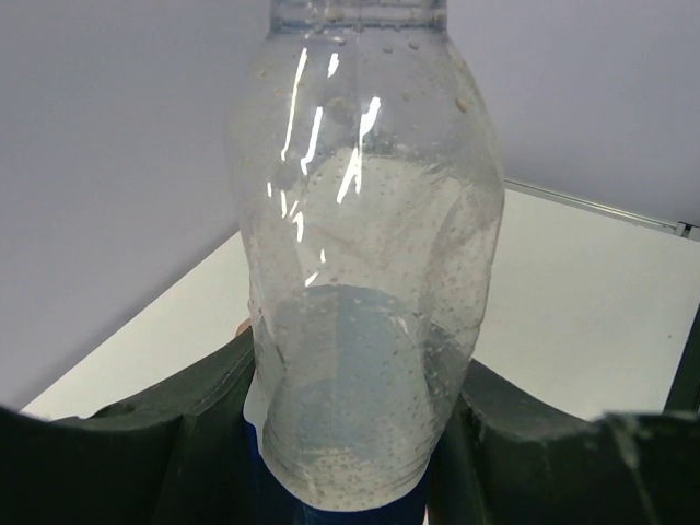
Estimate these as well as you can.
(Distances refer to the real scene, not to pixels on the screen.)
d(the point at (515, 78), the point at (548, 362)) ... 47.8 cm.
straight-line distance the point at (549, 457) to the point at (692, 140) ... 81.2 cm.
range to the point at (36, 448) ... 4.1 cm.
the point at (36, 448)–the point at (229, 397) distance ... 4.5 cm.
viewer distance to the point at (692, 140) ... 66.8 cm.
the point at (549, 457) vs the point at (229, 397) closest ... The point at (549, 457).
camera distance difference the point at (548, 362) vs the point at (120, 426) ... 52.4 cm.
